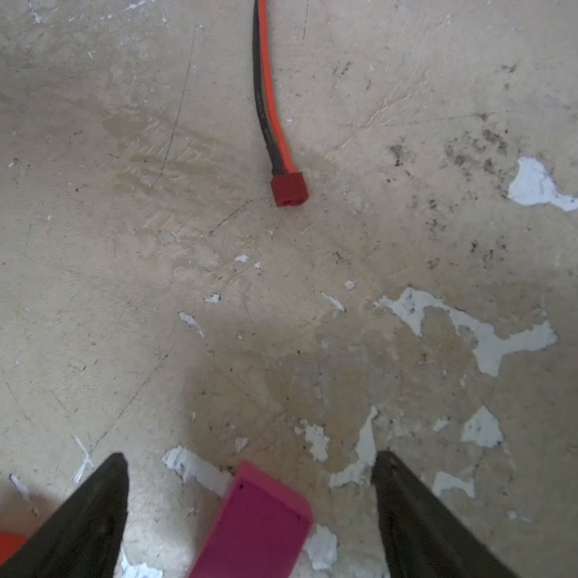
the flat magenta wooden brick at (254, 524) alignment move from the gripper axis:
0.1 in to the right, 1.1 in down
